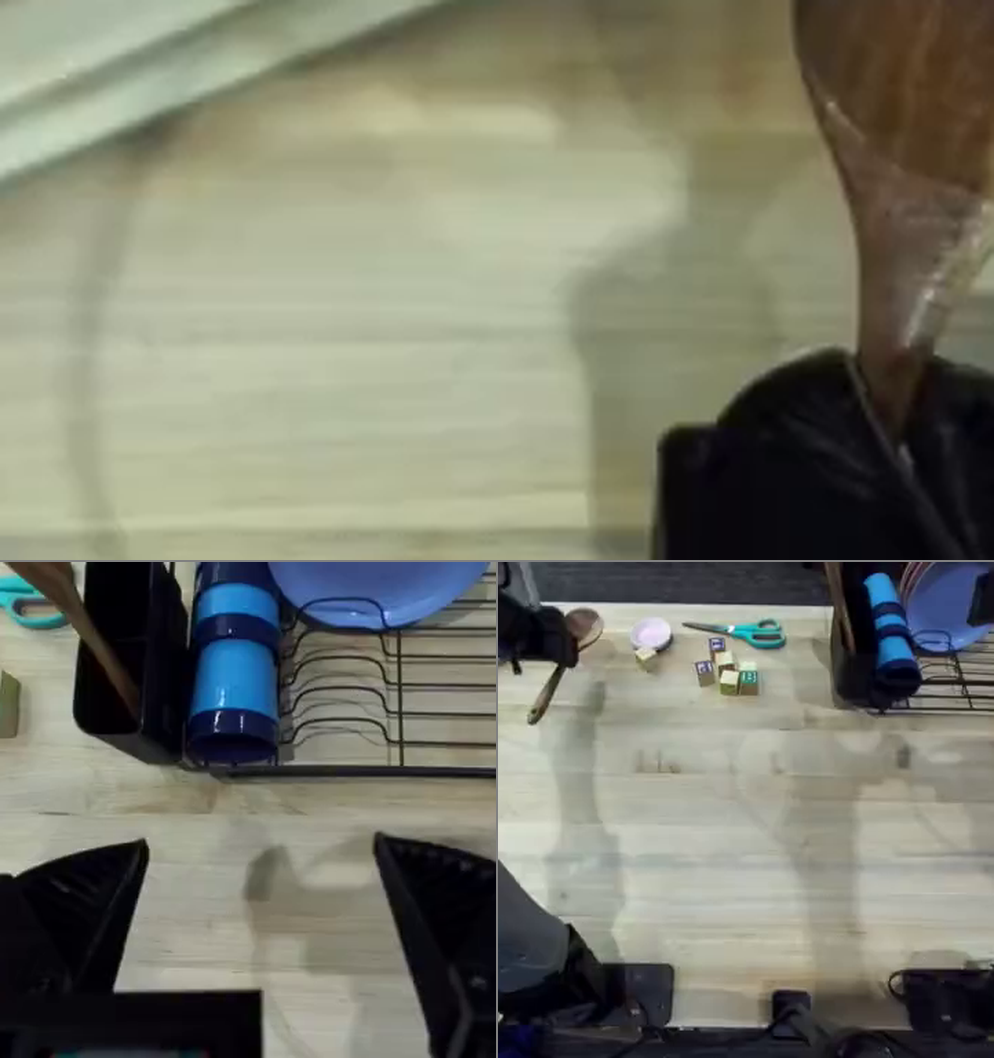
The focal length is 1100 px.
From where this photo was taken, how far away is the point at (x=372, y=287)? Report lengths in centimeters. 26.3
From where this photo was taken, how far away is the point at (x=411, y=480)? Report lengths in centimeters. 26.4
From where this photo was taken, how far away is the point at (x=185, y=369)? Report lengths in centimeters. 26.9
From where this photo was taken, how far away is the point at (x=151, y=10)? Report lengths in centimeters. 25.7
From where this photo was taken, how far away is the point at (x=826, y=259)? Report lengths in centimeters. 25.0
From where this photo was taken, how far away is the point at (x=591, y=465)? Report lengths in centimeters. 25.8
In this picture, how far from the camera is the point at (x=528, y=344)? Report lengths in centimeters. 25.9
